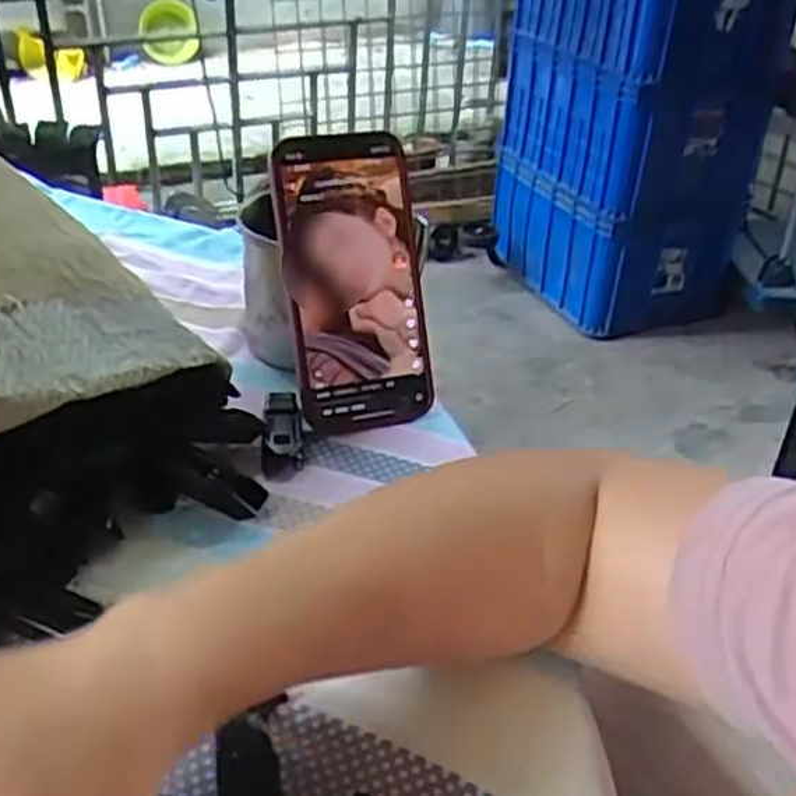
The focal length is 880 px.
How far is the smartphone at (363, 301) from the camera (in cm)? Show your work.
Edge pixels: (333, 135), (373, 428)
Physical size parallel to the image plane ≈ 16.1 cm
Size in pixels = √((373 - 333)² + (428 - 135)²) = 296 px
Distance = focal length × physical size / size in pixels = 880 × 16.1 / 296 = 47.9 cm
